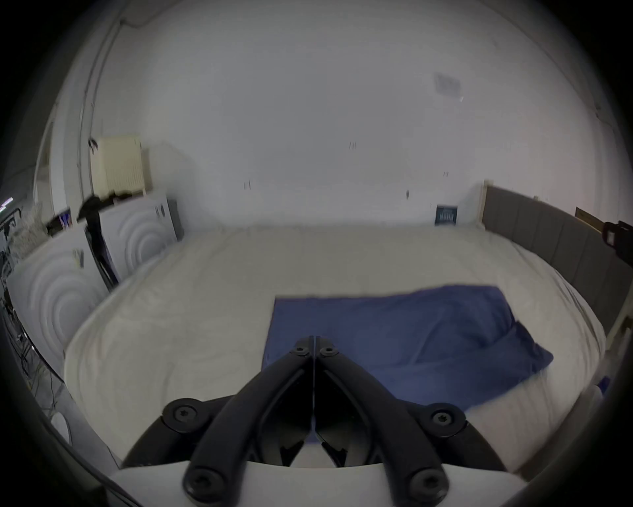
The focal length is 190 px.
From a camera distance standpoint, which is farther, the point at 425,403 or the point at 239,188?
the point at 239,188

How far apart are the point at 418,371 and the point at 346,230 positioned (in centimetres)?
75.5

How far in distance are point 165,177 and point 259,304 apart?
1.37 m

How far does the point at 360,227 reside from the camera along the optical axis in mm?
980

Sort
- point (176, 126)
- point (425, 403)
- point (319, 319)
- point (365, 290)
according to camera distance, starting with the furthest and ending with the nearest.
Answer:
1. point (176, 126)
2. point (365, 290)
3. point (319, 319)
4. point (425, 403)

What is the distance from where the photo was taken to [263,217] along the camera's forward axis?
1.15 metres

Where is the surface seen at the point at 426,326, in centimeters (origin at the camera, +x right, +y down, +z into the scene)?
(24.7, 16.2, 35.8)

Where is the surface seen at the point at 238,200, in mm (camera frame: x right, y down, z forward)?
(-508, -351, 1113)

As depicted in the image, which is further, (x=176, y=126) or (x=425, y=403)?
(x=176, y=126)

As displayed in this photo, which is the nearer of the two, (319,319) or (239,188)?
(319,319)

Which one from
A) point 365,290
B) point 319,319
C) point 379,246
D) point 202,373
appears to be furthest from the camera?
point 379,246

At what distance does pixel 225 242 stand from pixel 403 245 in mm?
834

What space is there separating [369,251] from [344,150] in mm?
624

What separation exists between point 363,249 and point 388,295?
11.51 inches

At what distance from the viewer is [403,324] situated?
1.222 feet

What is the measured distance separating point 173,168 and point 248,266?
44.33 inches

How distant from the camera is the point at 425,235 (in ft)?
2.79

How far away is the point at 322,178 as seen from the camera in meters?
1.03

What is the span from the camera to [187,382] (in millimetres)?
244

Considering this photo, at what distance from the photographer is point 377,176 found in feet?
3.29

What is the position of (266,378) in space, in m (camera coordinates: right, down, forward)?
(-0.021, 0.051, 0.064)

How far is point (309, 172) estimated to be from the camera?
3.348 feet

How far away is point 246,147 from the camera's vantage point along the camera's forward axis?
967 mm
